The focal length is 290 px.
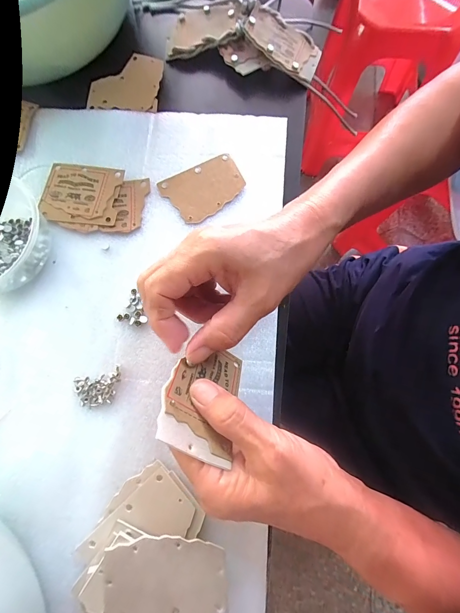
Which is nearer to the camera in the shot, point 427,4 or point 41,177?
point 41,177

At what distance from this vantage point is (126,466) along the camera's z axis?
0.239m

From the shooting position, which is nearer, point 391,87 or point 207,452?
point 207,452

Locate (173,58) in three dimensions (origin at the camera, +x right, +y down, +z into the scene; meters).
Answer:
(-0.065, -0.285, 0.335)

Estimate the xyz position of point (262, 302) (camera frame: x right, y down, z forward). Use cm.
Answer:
(2.1, -0.3, 18.3)

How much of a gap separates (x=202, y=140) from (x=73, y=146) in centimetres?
13.6

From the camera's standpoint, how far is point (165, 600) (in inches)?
8.02

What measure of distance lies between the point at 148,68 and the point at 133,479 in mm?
422

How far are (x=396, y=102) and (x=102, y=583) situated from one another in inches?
65.19

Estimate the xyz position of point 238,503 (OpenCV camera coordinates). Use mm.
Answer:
(5, 110, 163)

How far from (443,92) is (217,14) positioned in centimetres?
25.7

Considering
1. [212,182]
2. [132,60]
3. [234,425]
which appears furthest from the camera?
[132,60]

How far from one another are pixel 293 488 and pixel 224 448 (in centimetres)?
4.5

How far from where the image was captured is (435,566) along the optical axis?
0.187m

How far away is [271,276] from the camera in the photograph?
0.598ft

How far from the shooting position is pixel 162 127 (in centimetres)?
30.8

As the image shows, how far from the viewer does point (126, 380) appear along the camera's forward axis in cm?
25.4

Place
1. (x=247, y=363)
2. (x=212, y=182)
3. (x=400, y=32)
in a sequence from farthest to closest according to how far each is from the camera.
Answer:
(x=400, y=32) > (x=212, y=182) > (x=247, y=363)

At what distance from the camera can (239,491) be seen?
164 millimetres

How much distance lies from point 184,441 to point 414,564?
16.2 cm

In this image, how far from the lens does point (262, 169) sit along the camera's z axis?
0.286 m

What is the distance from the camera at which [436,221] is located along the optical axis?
1.017m

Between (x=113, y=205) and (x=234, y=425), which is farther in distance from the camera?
(x=113, y=205)
